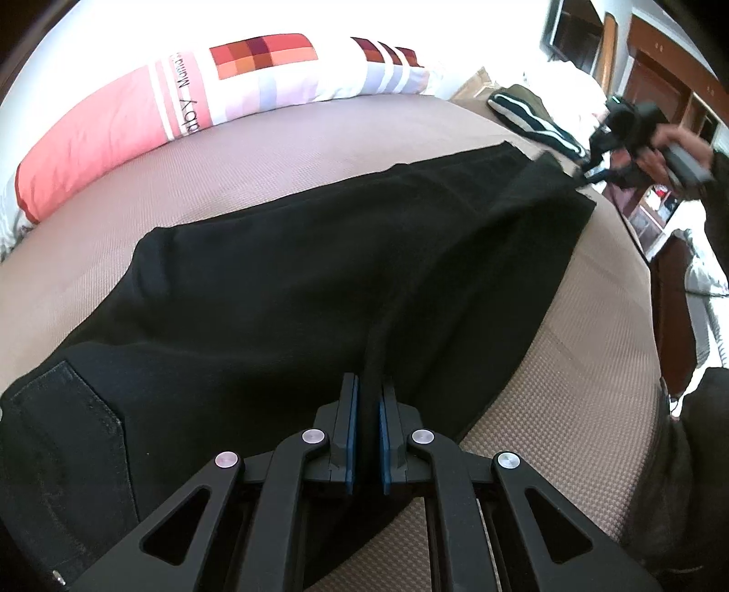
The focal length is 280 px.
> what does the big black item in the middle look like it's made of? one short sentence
It looks like it's made of woven fabric, possibly denim.
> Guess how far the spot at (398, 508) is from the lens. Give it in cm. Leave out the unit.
10.5
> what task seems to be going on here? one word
folding
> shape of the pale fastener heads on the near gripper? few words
small and round
